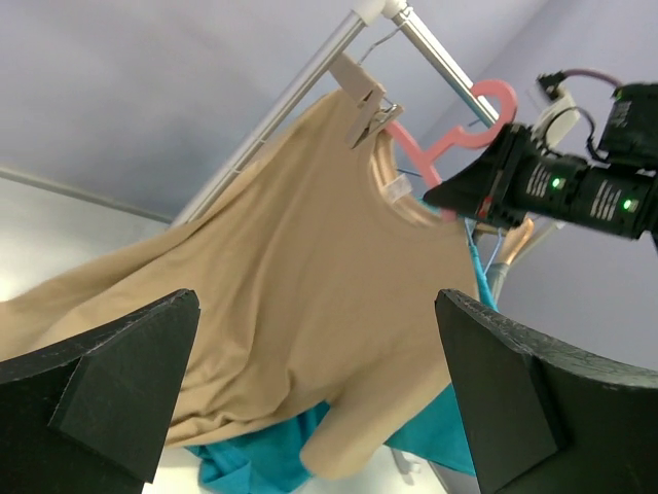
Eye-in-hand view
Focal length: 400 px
The distance from the gripper fingertips to the t-shirt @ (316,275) is what? A rough figure will do.

383 millimetres.

